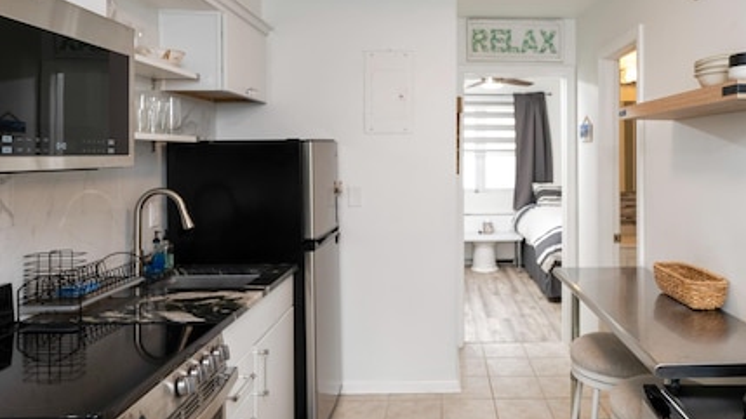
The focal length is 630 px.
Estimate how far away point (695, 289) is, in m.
2.199
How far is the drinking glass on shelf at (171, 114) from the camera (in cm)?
278.4
